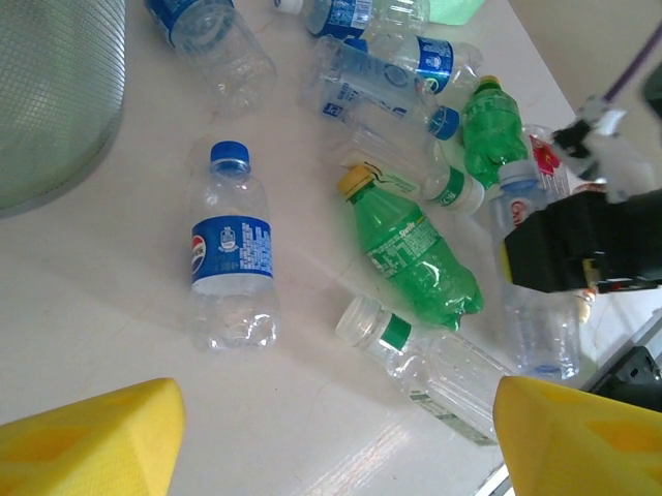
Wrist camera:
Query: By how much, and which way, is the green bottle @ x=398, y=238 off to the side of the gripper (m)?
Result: Something like 0.051 metres right.
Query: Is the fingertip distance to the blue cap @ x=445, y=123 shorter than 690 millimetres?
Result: Yes.
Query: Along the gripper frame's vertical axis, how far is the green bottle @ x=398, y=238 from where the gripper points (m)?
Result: Go 0.063 metres down.
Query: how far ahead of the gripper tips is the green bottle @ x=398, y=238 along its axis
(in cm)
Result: 23.0 centimetres from the fingertips.
